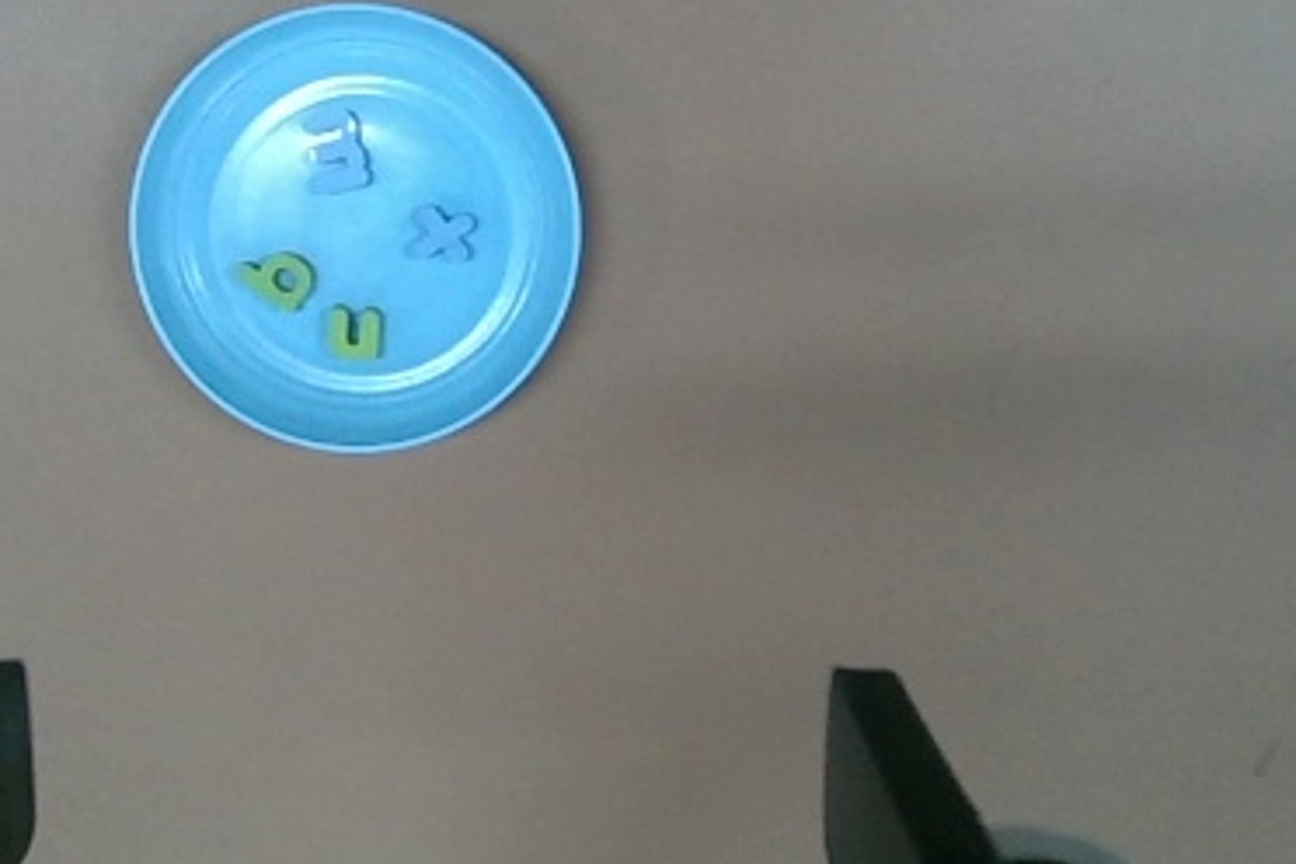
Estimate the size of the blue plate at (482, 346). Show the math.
Physical size ~ 20.1 cm
Edge pixels: (130, 228), (583, 228)
Size in the image = 583 - 130 = 453 px
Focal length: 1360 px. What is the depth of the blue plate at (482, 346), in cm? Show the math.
Distance from the camera = focal length * physical size / size in the image = 1360 * 20.1 / 453 = 60.3 cm
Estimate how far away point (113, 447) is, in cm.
63.2
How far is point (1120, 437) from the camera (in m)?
0.629
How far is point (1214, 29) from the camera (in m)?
0.611
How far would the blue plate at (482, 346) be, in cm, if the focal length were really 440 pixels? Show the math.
Distance from the camera = focal length * physical size / size in the image = 440 * 20.1 / 453 = 19.5 cm
